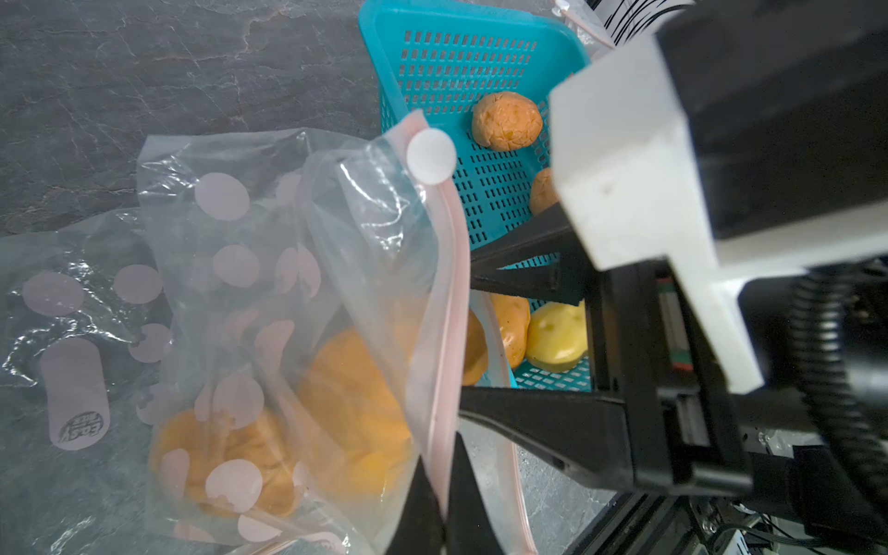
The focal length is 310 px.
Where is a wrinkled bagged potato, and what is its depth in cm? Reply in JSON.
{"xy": [507, 120], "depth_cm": 35.0}
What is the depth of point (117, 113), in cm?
24.7
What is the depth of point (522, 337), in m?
0.279
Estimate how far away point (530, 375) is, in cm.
28.8
